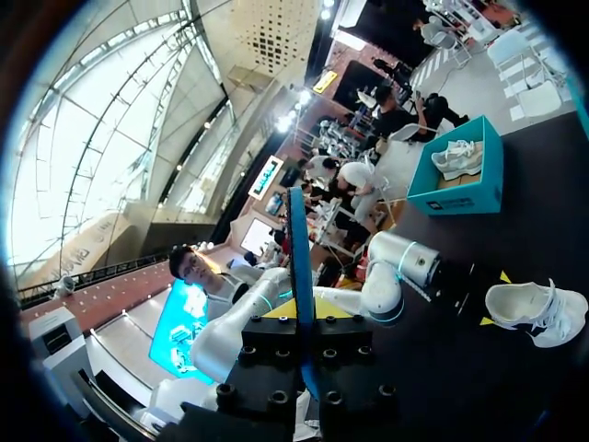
<question>How far is the point at (157, 175) from where the picture was taken?</question>
<answer>Around 4.04 m.</answer>
<question>depth check: the point at (361, 216) vs the point at (236, 233), which is farther</question>
<answer>The point at (236, 233).</answer>
<question>Guess how far the point at (367, 188) is from the lens.</question>
<answer>Around 2.19 m.</answer>
<question>The point at (440, 148) closer than 0.48 m to the lens? (yes/no)</question>
<answer>No.</answer>
